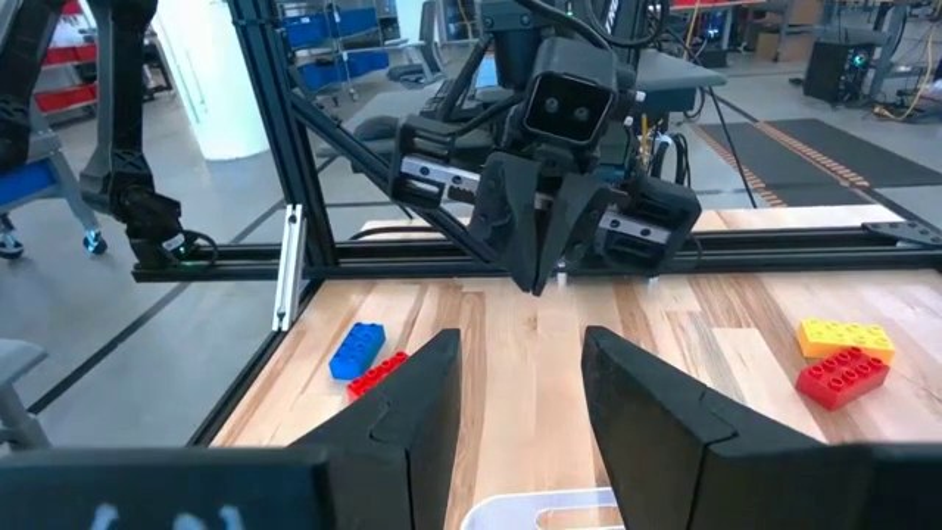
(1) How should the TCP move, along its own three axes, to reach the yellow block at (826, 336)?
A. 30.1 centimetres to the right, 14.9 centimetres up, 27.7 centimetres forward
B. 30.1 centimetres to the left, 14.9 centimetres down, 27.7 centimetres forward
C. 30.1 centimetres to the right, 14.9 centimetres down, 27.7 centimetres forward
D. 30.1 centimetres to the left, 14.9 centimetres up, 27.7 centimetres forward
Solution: C.
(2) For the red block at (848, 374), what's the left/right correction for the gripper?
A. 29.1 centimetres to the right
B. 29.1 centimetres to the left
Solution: A.
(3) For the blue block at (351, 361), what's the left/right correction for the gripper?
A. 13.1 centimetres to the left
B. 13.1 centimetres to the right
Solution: A.
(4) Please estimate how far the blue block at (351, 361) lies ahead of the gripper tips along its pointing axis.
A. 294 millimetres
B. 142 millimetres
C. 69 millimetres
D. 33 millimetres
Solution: A.
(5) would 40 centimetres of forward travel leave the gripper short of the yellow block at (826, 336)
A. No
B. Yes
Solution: A.
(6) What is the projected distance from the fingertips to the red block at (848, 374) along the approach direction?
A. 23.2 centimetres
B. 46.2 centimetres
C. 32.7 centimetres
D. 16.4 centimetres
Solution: A.
